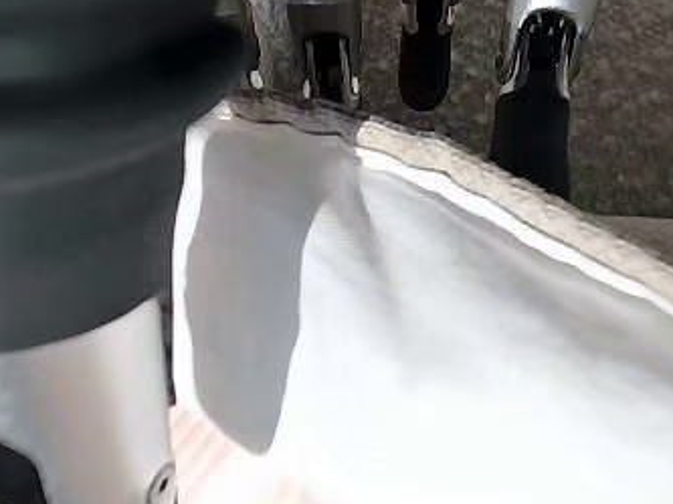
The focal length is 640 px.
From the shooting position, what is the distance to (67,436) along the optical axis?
8.0 cm

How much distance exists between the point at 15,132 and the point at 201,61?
0.061 feet

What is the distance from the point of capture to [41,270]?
6.7 centimetres

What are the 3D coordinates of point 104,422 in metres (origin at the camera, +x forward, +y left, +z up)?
(0.081, 0.029, -0.021)

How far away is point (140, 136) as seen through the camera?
0.06 metres

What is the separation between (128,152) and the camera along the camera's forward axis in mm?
63

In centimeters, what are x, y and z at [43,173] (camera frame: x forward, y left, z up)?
(5.9, 2.7, 0.7)

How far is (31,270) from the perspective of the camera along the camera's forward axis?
66mm

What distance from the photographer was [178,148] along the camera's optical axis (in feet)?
0.23

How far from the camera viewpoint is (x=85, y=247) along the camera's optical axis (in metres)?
0.07

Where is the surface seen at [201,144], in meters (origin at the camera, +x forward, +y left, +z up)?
(0.113, 0.024, 0.019)

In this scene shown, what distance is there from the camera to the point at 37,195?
0.06 m

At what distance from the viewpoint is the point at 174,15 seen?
0.199ft
